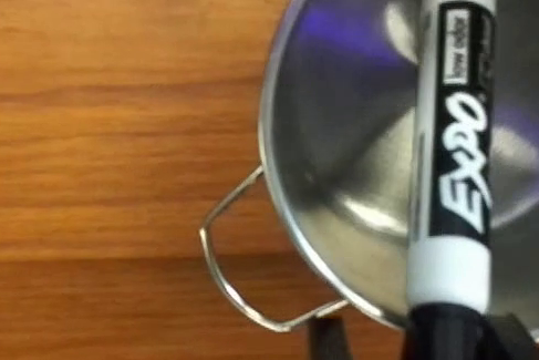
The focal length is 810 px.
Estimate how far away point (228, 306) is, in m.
0.24
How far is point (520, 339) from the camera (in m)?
0.15
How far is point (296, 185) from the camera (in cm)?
17.2
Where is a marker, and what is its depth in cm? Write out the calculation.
Position in the image: (452, 198)
Edge pixels: (411, 203), (490, 207)
Span in the image = √((490 − 411)² + (207 − 203)²) = 79 px
Real span ≈ 1.6 cm
Distance = focal length × real span ÷ span in the image = 810 × 1.6 ÷ 79 = 16.4 cm
